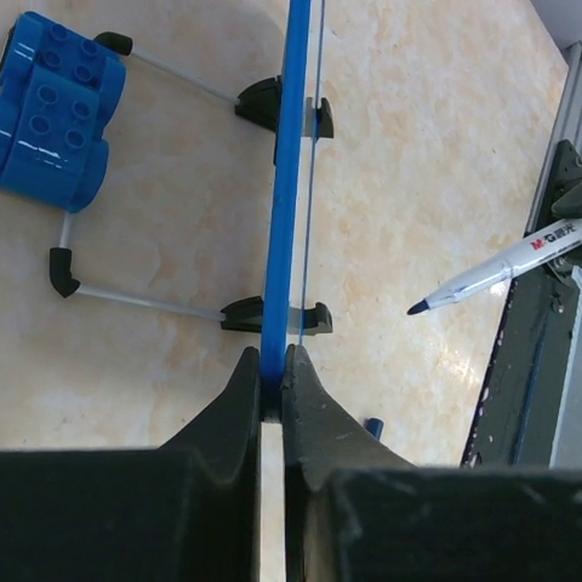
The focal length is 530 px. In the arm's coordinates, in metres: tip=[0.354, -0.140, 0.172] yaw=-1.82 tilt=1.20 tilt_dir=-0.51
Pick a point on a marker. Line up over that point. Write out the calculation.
Marker: at (564, 235)
Spot straight below the gripper: (110, 389)
Offset right in the picture ≈ 0.084 m
Offset up in the picture ≈ 0.042 m
Picture right, in the arm's axes = (cos(yaw), sin(yaw)) = (cos(-1.82), sin(-1.82)) = (-0.247, -0.969)
Picture up, in the arm's axes = (-sin(yaw), cos(yaw)) = (0.969, -0.247)
Move = offset right * picture right + offset up * picture up = 0.084 * (-0.247, -0.969) + 0.042 * (0.969, -0.247) = (0.020, -0.092) m
Target = tip + move = (0.354, -0.140) + (0.020, -0.092) = (0.374, -0.232) m
Distance to move = sqrt(0.020^2 + (-0.092)^2) = 0.094 m
Already lined up (within 0.02 m)? 0.094 >= 0.02, so no
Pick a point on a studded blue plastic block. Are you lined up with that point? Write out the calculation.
Studded blue plastic block: at (43, 148)
Spot straight below the gripper: (110, 389)
Offset right in the picture ≈ -0.055 m
Offset up in the picture ≈ 0.101 m
Picture right, in the arm's axes = (cos(yaw), sin(yaw)) = (cos(-1.82), sin(-1.82)) = (-0.247, -0.969)
Picture up, in the arm's axes = (-sin(yaw), cos(yaw)) = (0.969, -0.247)
Move = offset right * picture right + offset up * picture up = -0.055 * (-0.247, -0.969) + 0.101 * (0.969, -0.247) = (0.111, 0.028) m
Target = tip + move = (0.354, -0.140) + (0.111, 0.028) = (0.465, -0.112) m
Distance to move = sqrt(0.111^2 + 0.028^2) = 0.114 m
Lined up (within 0.02 m)? 0.114 >= 0.02, so no
